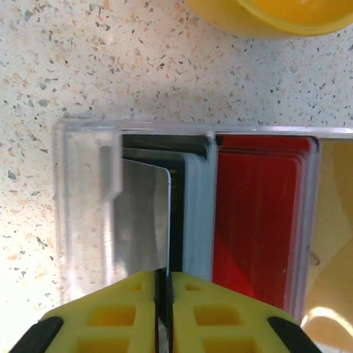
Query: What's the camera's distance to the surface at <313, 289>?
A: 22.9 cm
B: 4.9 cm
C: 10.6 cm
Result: C
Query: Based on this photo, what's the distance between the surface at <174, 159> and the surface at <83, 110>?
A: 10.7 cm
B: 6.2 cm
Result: B
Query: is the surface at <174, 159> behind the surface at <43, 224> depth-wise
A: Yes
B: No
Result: B
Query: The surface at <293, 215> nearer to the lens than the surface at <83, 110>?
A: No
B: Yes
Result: B
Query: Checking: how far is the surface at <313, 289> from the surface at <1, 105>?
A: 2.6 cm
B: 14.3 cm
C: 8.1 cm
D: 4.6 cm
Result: B
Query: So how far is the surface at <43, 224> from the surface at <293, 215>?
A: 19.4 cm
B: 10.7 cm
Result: B
